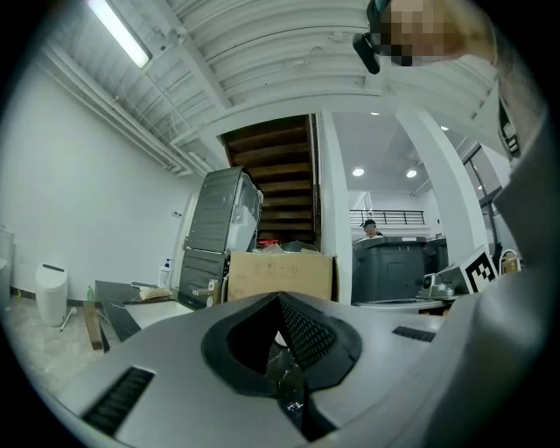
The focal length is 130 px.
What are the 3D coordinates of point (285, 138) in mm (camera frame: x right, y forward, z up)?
(69, 1555, 1126)

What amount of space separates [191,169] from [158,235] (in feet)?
4.419

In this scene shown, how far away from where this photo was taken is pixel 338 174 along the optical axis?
875mm

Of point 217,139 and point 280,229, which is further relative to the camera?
point 280,229

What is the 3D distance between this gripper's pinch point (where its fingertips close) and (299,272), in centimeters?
49.5

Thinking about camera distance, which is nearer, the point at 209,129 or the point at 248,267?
the point at 248,267

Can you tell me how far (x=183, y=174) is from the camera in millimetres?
2124

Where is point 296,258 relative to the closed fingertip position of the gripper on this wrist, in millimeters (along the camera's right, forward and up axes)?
(64, 478, -103)

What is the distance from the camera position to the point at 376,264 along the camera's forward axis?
2.478 feet

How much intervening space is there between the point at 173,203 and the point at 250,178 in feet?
6.446

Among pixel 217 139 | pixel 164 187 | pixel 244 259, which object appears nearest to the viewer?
pixel 244 259

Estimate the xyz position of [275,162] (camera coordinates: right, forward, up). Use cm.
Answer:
(-7.6, 181.6, 90.5)

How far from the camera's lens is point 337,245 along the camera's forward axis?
74.0 cm

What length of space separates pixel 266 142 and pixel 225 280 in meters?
1.725

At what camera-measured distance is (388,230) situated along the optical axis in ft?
17.353

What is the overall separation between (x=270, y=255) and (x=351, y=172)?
5510mm

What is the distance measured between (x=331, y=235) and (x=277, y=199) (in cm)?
137.1

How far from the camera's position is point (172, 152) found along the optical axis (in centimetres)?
164.4

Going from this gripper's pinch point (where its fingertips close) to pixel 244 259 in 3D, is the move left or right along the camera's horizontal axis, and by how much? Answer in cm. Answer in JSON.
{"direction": "left", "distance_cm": 19.0}

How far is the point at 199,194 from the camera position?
1231mm

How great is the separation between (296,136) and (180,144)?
178.6 cm

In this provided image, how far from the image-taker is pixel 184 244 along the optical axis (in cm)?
237.2

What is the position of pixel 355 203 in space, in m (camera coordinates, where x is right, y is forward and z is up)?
(3.857, 6.197, 1.075)

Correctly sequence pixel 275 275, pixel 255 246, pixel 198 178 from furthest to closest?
pixel 198 178 → pixel 255 246 → pixel 275 275

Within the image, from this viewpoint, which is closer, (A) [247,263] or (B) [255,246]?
(A) [247,263]

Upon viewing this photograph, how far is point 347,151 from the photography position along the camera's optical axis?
3789 mm

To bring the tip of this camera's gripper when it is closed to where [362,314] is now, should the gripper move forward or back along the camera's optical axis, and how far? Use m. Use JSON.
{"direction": "back", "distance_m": 0.055}
